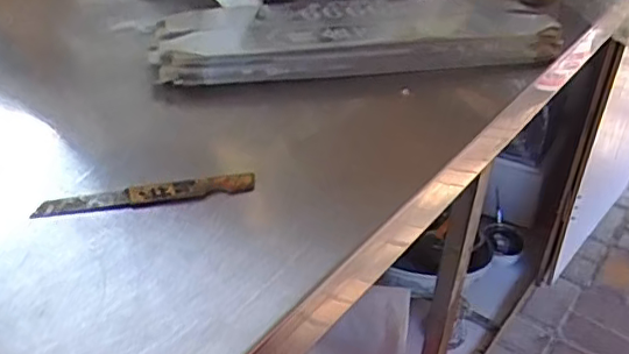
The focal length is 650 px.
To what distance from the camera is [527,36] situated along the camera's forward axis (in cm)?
46.1

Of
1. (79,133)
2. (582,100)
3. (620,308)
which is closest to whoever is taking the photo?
(79,133)

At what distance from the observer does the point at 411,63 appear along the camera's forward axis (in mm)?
440

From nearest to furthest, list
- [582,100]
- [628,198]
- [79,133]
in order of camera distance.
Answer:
[79,133]
[582,100]
[628,198]

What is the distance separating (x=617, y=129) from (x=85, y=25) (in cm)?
157.2

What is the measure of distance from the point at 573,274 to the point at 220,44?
4.386 feet

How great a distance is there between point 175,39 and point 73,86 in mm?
212

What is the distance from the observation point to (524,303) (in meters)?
1.415

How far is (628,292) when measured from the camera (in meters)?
1.551

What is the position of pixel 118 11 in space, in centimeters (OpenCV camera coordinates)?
(-16.0, -13.5, 53.1)

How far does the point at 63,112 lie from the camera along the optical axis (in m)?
0.602

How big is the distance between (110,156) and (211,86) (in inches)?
9.51

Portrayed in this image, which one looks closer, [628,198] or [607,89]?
[607,89]

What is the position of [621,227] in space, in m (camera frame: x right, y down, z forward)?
(0.799, 0.132, 1.699)

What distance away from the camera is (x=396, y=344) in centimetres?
96.1

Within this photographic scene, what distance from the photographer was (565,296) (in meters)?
1.482

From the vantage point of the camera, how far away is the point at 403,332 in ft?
3.233

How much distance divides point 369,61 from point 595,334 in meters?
1.215

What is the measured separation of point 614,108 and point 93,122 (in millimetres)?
1428

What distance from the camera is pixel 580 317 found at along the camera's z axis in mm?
1457

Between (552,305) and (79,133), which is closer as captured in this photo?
(79,133)

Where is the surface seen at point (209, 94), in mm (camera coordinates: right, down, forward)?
(-67, -52, 417)

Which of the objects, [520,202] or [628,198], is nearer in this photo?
[520,202]
